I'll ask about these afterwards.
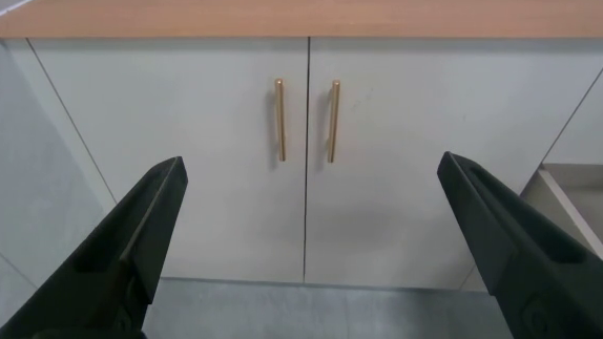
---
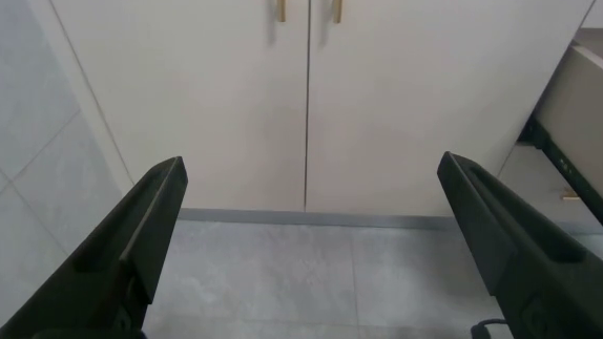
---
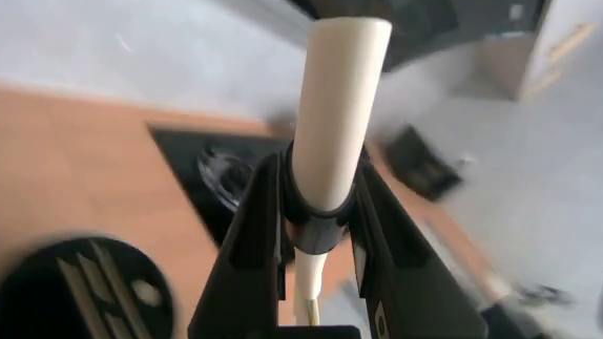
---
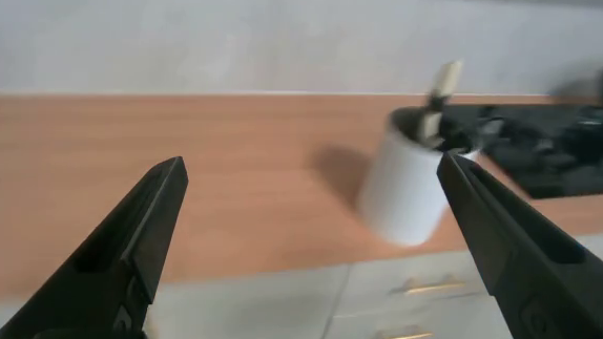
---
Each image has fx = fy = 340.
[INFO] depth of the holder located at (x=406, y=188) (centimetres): 54.0
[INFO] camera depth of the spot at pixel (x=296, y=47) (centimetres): 94.3
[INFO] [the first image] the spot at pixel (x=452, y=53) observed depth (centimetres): 47.1
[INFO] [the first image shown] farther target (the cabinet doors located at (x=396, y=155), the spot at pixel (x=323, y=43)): cabinet doors located at (x=396, y=155)
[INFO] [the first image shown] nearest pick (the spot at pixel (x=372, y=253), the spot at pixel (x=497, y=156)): spot at pixel (x=497, y=156)
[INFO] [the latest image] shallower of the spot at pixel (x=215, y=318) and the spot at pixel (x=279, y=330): spot at pixel (x=215, y=318)
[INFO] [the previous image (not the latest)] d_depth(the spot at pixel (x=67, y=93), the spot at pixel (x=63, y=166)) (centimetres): 12.0
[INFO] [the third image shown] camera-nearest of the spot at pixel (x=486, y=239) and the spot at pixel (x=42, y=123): spot at pixel (x=42, y=123)
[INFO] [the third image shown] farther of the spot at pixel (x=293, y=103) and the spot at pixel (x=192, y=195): spot at pixel (x=293, y=103)
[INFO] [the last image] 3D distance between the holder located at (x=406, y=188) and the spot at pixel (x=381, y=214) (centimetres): 7.1
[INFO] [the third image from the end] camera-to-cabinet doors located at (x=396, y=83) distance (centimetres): 60.7
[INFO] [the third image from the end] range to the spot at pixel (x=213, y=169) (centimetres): 76.4
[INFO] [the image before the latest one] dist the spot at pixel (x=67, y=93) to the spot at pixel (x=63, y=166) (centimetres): 20.2
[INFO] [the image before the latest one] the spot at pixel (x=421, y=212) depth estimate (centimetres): 164.6
